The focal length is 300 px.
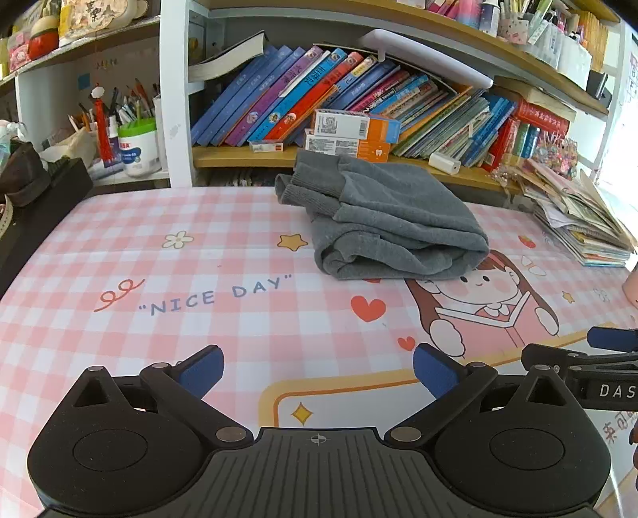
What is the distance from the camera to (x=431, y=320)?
27.2cm

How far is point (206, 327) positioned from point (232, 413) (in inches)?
3.27

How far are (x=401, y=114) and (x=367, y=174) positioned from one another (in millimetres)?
234

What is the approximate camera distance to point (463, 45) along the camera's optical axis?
406 millimetres

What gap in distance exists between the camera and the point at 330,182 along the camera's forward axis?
0.29 metres

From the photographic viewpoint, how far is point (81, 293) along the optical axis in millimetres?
246

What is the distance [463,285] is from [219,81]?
0.51 m

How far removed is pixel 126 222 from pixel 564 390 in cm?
46.5

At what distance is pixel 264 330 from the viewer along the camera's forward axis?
0.25 m

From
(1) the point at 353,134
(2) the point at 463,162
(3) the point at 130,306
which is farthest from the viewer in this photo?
(2) the point at 463,162

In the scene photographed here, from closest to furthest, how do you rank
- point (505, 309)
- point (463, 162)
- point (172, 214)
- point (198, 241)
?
point (505, 309) → point (198, 241) → point (172, 214) → point (463, 162)

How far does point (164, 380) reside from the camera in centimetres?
8.0

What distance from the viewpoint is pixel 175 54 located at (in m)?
0.30

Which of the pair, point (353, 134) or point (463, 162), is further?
point (463, 162)

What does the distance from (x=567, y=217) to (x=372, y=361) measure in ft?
1.59

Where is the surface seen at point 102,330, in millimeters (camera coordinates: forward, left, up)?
(218, 200, -51)

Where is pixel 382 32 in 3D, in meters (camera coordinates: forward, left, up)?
(0.308, -0.088, 0.340)

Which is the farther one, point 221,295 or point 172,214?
point 172,214

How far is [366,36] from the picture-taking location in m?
0.35

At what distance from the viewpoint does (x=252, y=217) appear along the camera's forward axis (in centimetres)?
38.1

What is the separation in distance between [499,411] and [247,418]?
17.0 cm

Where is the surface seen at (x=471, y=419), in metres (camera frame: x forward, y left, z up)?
(0.060, -0.037, -0.035)

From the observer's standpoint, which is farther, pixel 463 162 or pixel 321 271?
pixel 463 162
